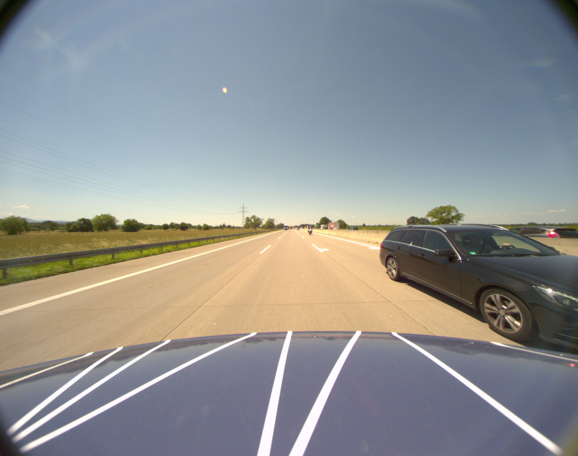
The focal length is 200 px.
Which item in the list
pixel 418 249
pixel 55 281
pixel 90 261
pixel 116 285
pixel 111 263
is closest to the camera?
pixel 418 249

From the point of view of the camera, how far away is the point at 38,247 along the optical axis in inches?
710

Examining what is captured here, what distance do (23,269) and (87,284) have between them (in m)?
2.84

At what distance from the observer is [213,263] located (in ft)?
32.7

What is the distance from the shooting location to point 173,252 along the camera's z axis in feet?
49.3

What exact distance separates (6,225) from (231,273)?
131266 mm

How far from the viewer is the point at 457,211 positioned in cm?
7845

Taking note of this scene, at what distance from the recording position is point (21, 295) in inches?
222

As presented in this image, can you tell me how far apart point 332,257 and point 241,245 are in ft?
38.3

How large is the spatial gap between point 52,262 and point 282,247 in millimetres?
12372

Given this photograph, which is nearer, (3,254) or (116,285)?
(116,285)

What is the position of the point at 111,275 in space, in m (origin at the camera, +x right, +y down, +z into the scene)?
(-7.02, 1.76, 7.99)

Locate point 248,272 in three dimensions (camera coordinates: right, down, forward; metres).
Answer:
(-1.57, 1.60, 7.69)

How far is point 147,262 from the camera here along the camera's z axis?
1088 cm

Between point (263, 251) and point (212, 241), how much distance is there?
1445cm

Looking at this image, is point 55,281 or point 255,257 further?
point 255,257

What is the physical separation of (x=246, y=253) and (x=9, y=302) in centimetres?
919

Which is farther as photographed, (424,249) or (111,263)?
(111,263)

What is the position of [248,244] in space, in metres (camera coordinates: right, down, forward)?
(-4.38, 1.45, 21.10)

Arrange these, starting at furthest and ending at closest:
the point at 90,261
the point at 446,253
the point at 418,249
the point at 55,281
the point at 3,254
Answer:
the point at 3,254 → the point at 90,261 → the point at 55,281 → the point at 418,249 → the point at 446,253

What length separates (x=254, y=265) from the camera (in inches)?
357

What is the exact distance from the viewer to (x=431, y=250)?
5648 millimetres

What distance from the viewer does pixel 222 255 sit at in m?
12.7
